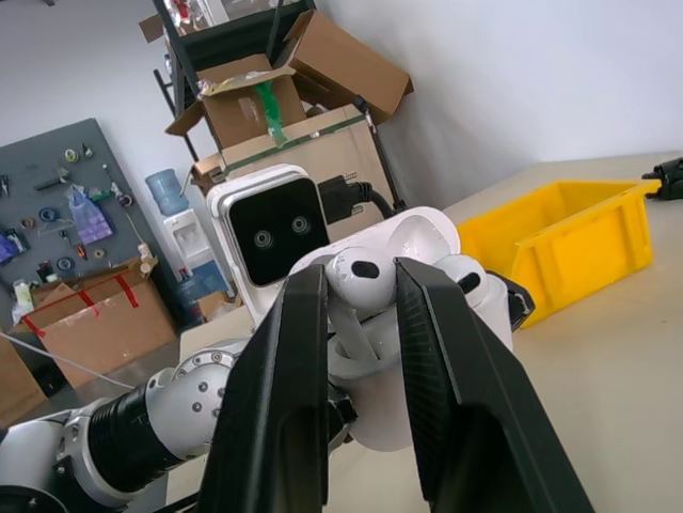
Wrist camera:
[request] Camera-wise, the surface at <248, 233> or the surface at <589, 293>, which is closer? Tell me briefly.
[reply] the surface at <248, 233>
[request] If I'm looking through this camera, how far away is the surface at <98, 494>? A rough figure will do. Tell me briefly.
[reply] Depth: 23cm.
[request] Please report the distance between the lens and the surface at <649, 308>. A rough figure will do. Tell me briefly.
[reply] The depth is 35cm.
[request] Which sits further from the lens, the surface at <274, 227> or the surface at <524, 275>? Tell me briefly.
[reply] The surface at <524, 275> is the more distant one.
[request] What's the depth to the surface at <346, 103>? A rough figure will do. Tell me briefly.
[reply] Somewhere near 101cm.
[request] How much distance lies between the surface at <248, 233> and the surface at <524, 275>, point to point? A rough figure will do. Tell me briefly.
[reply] I get 27cm.
